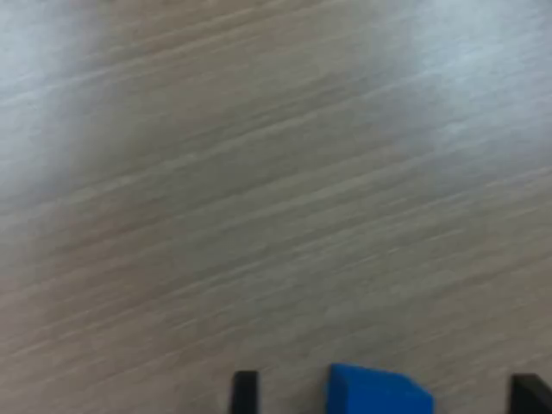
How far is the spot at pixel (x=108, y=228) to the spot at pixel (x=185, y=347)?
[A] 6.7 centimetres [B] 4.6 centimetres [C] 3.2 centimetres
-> [B] 4.6 centimetres
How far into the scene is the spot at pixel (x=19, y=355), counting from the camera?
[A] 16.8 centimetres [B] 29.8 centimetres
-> [A] 16.8 centimetres
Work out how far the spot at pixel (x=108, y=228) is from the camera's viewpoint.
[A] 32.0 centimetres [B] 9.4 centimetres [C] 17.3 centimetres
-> [C] 17.3 centimetres
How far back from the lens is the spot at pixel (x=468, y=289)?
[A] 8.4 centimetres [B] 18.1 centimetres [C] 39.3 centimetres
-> [B] 18.1 centimetres
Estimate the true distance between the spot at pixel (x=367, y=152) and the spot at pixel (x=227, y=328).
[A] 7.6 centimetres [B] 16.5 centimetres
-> [A] 7.6 centimetres
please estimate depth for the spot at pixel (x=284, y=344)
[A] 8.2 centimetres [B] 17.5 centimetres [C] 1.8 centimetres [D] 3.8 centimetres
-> [B] 17.5 centimetres
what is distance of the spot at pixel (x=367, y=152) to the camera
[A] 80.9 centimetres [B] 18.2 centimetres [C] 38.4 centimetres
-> [B] 18.2 centimetres
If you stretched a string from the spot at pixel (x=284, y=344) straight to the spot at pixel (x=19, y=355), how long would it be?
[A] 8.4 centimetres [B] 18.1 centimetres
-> [A] 8.4 centimetres
